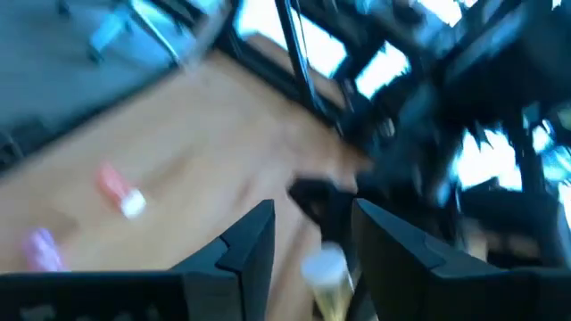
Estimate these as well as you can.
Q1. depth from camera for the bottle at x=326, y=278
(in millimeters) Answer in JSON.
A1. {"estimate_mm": 159}

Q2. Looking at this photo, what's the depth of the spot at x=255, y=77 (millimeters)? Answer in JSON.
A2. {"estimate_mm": 616}

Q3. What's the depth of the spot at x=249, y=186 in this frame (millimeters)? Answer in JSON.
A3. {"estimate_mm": 442}

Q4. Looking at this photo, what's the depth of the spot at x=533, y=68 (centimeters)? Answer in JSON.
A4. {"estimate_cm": 17.2}

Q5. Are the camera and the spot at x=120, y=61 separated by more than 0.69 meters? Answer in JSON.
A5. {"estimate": true}

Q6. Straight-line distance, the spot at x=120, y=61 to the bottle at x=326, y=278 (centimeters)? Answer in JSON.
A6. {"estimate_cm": 180.4}

